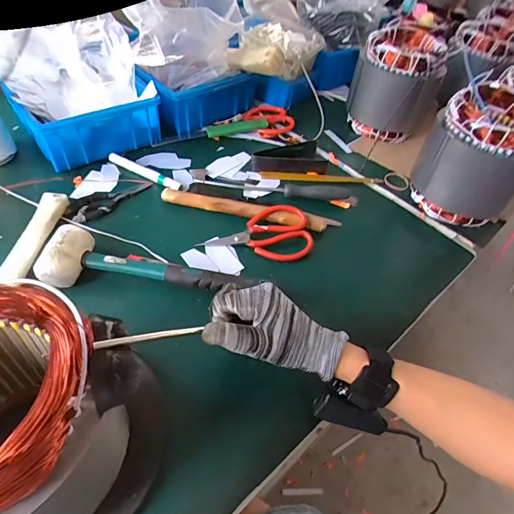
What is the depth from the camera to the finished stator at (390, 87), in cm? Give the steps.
Opposite edges: (416, 22), (370, 138)
True span across the view ≈ 23.9 cm
Span in the image = √((416 − 370)² + (138 − 22)²) = 125 px
Focal length ≈ 370 px
Distance from the camera = focal length × true span / span in the image = 370 × 23.9 / 125 = 70.7 cm
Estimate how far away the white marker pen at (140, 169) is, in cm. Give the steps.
Opposite edges: (108, 155), (181, 189)
True span across the view ≈ 13.1 cm
Span in the image = √((181 − 108)² + (189 − 155)²) = 81 px
Distance from the camera = focal length × true span / span in the image = 370 × 13.1 / 81 = 59.8 cm
